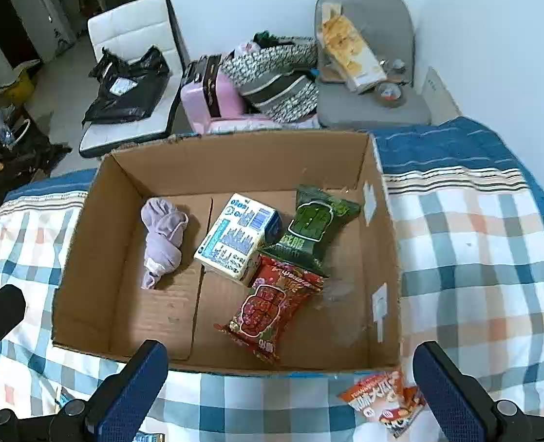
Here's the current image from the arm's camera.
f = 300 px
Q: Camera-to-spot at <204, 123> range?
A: Approx. 106.7 centimeters
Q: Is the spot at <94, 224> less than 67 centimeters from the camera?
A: Yes
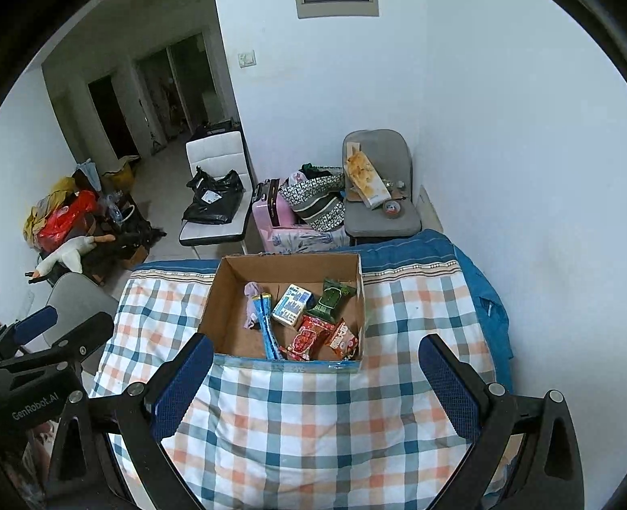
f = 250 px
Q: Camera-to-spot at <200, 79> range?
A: Approx. 278.5 centimeters
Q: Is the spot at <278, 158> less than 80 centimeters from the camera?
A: No
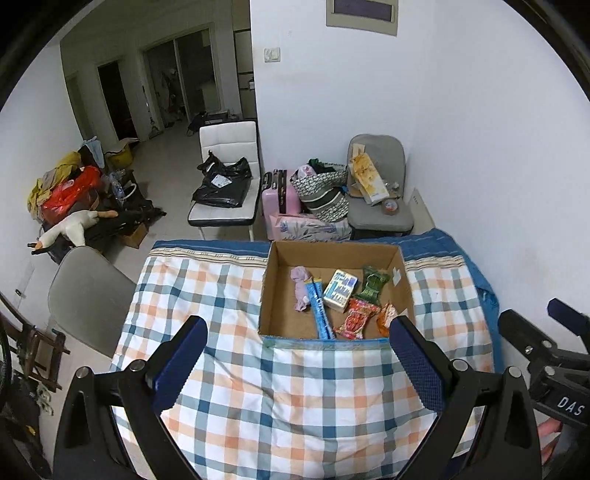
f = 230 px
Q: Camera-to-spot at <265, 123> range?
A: Approx. 119.3 centimeters
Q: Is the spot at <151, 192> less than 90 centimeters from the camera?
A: No
